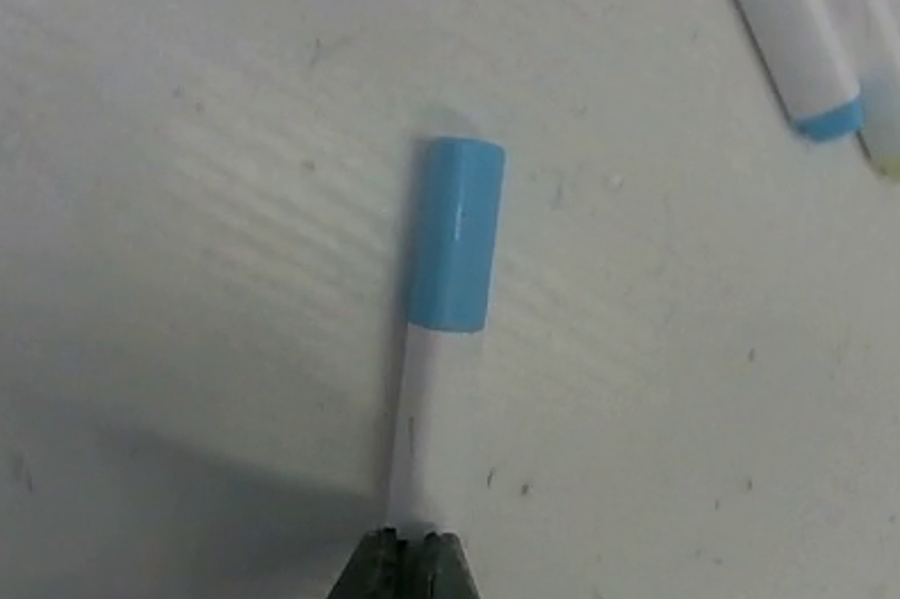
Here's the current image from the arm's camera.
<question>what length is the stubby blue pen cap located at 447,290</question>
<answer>approximately 1.2 inches</answer>
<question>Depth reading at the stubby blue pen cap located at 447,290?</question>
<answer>approximately 5.7 inches</answer>
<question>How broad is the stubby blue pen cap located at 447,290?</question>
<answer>approximately 0.5 inches</answer>
